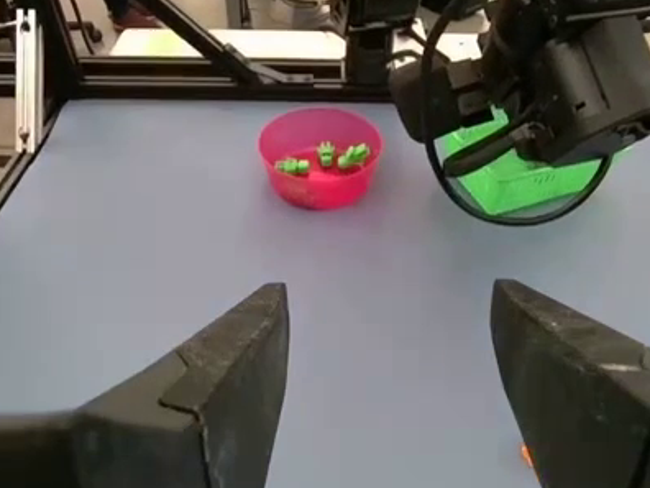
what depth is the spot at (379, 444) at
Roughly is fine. ~14 inches
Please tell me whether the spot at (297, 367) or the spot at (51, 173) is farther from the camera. the spot at (51, 173)
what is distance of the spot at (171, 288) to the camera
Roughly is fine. ~17 inches
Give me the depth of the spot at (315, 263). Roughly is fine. ~18 inches
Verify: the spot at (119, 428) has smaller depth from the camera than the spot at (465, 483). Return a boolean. true
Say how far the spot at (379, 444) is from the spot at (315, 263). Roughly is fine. ~6 inches
